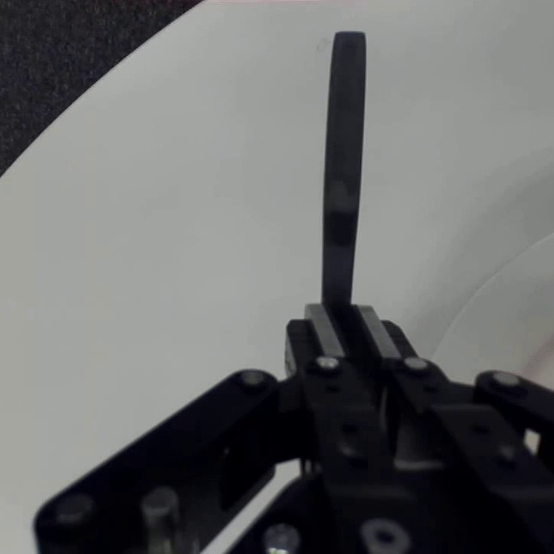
width of the knife: 12 millimeters
farther item, the counter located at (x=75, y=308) vs the knife: The counter
the knife length: 84 millimeters
camera range to the plate: 240 millimeters
